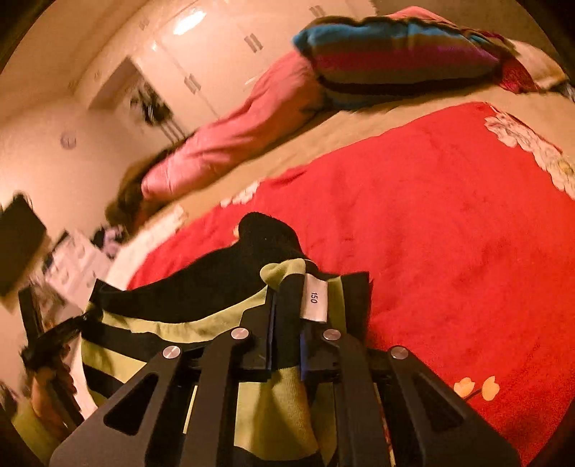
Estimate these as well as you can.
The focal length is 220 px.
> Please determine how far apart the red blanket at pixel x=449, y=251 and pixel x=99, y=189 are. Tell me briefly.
roughly 280.0 cm
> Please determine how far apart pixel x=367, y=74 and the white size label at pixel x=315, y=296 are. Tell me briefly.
roughly 51.4 cm
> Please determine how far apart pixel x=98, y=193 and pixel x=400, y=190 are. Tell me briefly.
roughly 270.4 cm
